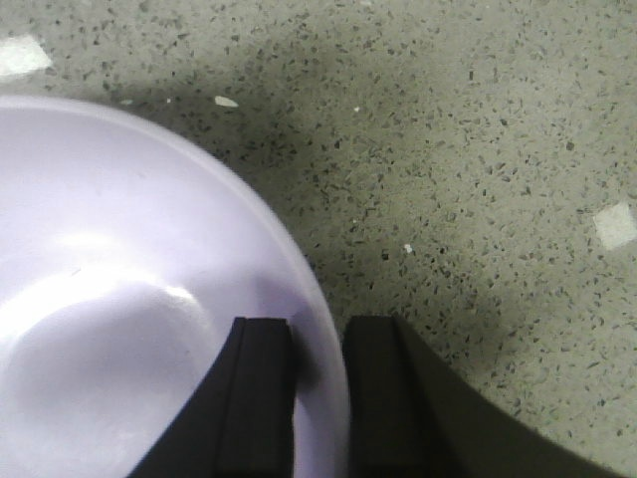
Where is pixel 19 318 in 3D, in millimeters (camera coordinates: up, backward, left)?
(-29, -151, 90)

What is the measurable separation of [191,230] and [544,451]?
10.0 cm

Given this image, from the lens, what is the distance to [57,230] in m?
0.144

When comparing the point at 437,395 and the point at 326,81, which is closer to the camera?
the point at 437,395

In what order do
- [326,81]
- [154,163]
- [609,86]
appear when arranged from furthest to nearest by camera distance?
1. [609,86]
2. [326,81]
3. [154,163]

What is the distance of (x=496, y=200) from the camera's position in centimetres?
17.3

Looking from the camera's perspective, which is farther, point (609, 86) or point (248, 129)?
point (609, 86)

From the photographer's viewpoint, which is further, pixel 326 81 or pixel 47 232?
pixel 326 81

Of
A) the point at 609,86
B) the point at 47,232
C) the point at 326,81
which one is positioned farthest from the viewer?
the point at 609,86

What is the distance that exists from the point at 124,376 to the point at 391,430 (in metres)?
0.108

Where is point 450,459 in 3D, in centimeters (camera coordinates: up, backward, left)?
(-3.1, -6.4, -1.7)

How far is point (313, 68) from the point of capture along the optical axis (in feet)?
0.544

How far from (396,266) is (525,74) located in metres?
0.085

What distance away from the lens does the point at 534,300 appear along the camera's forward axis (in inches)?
6.79

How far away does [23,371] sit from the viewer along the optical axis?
152mm

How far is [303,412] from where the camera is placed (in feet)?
0.363

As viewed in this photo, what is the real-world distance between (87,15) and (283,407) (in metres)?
0.136

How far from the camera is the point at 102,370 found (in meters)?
0.157

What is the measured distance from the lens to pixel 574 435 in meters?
0.170

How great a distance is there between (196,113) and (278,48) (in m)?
0.035

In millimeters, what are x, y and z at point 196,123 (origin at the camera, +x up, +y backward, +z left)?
(31, -157, 39)

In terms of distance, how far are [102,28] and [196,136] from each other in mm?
44

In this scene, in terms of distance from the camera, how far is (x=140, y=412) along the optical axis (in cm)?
15.4
